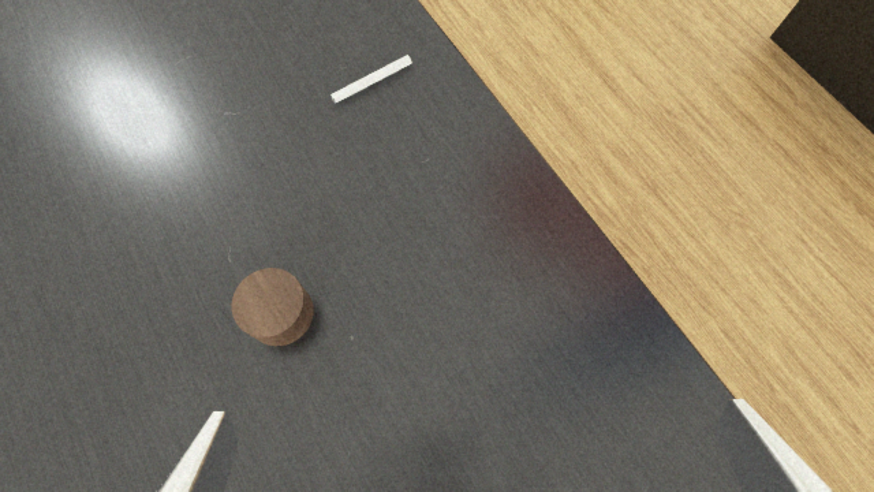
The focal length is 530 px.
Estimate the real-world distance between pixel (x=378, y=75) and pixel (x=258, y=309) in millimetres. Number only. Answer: 166
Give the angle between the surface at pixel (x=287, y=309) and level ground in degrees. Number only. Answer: 0
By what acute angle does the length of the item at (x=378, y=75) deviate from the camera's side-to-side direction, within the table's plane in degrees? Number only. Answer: 33
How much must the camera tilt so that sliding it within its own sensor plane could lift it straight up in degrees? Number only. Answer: 69
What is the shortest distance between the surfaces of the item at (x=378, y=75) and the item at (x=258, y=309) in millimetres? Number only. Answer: 118
